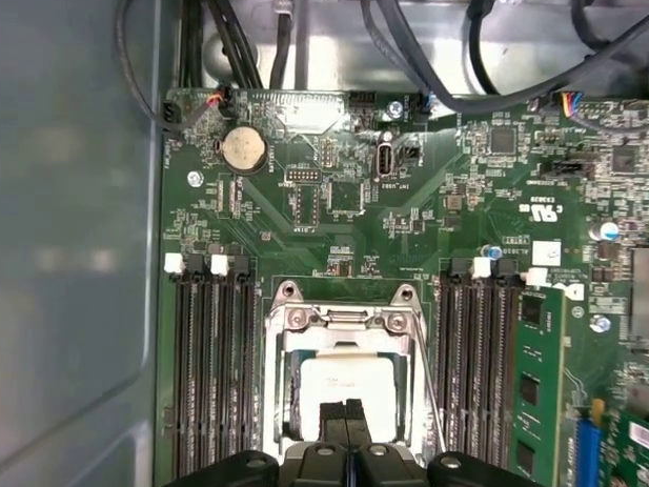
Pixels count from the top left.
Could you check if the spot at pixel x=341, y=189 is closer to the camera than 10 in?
yep
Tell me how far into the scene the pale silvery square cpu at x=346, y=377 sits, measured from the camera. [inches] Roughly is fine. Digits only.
7
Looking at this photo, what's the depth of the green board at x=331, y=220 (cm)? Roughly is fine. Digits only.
20
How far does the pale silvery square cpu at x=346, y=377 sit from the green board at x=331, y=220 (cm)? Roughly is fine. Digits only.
7
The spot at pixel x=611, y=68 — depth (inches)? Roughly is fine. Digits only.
8
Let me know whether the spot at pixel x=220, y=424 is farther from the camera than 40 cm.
nope
